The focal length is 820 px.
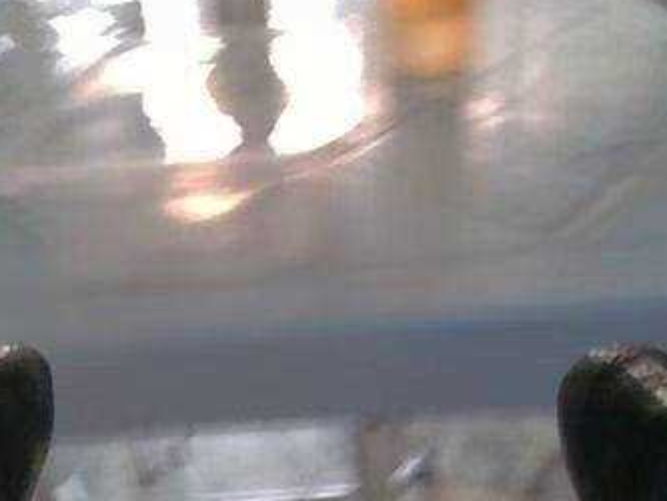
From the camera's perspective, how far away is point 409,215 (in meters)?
0.314

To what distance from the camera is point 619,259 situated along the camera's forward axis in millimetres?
278

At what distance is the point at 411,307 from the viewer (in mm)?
268

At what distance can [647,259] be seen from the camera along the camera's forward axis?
0.910ft

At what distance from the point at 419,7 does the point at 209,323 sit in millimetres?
288

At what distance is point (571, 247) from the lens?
286 mm

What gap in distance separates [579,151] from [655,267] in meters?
0.096

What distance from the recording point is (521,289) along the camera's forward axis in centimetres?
27.1

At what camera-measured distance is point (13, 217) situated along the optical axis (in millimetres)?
334

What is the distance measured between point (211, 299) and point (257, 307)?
1.6cm

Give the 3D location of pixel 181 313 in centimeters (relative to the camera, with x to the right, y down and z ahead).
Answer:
(-5.1, 2.1, 26.9)

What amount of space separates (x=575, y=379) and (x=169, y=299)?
19.3 cm

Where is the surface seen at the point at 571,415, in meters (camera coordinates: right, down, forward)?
(0.028, 0.020, 0.099)

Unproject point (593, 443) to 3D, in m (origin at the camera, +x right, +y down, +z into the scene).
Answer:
(0.029, 0.022, 0.094)

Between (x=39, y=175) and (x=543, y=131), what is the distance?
0.750 feet

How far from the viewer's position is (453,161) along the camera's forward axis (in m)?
0.359

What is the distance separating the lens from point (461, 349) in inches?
10.75
